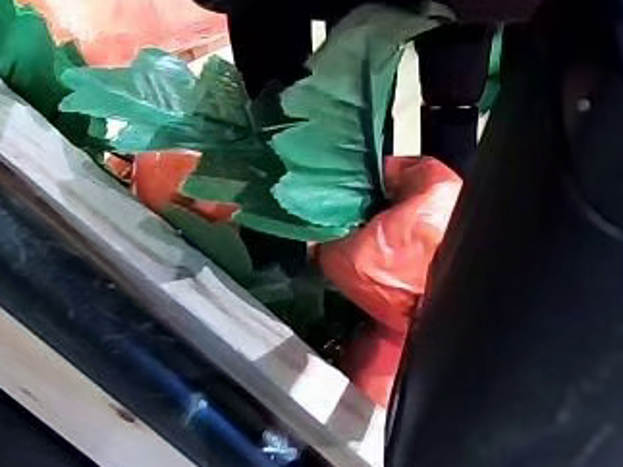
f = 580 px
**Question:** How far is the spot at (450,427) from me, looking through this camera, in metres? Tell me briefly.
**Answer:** I'd estimate 0.080 m.

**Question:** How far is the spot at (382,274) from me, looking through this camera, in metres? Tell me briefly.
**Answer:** I'd estimate 0.110 m.

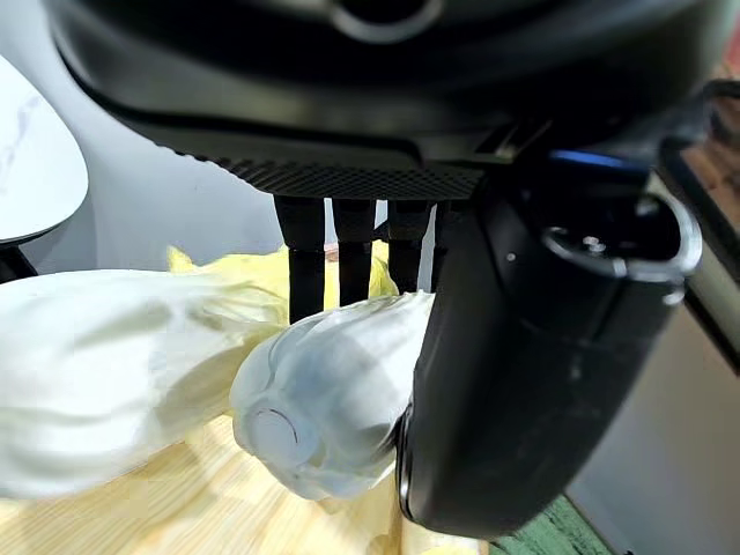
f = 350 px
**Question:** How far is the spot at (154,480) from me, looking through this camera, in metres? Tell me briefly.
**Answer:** I'd estimate 0.239 m.

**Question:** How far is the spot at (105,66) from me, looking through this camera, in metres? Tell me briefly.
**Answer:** I'd estimate 0.045 m.

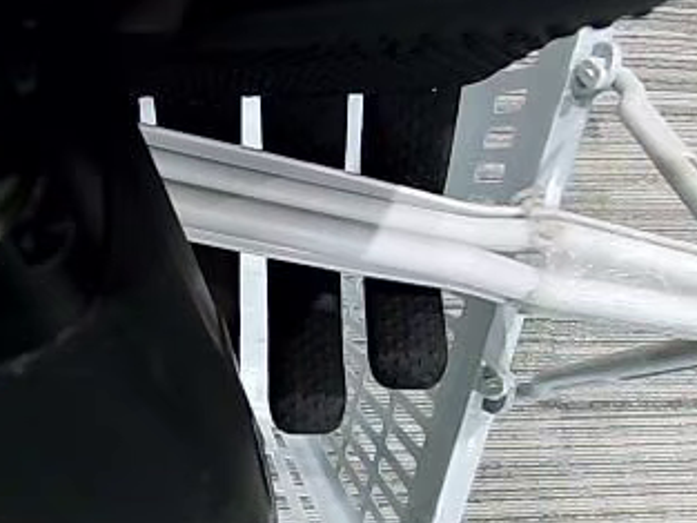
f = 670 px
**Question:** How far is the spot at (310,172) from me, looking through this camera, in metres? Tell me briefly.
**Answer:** I'd estimate 0.107 m.

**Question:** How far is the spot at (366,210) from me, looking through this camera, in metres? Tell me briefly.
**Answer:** I'd estimate 0.111 m.

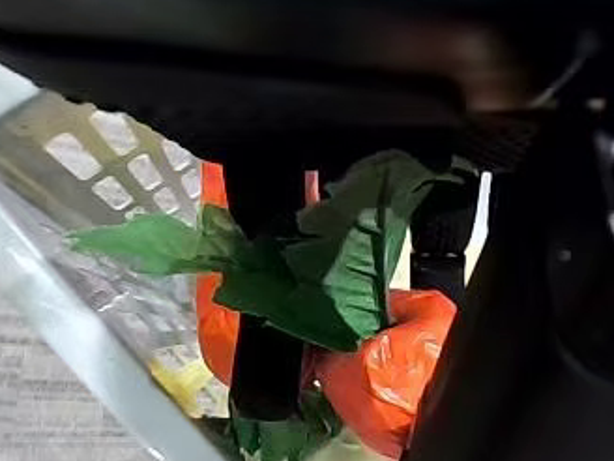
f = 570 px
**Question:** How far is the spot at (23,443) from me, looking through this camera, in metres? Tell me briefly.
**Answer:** I'd estimate 0.597 m.

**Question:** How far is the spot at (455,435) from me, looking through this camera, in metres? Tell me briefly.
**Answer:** I'd estimate 0.068 m.

